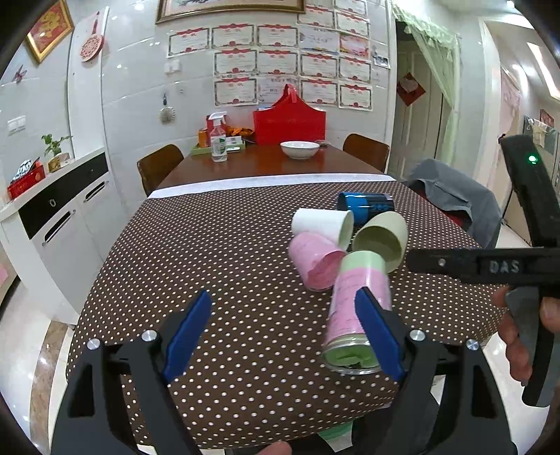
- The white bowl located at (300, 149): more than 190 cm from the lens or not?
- No.
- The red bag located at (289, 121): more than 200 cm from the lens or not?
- No.
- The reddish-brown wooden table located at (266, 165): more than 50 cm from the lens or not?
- Yes.
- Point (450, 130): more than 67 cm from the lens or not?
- Yes.
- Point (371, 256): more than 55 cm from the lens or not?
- No.
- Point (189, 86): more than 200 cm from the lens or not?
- No.
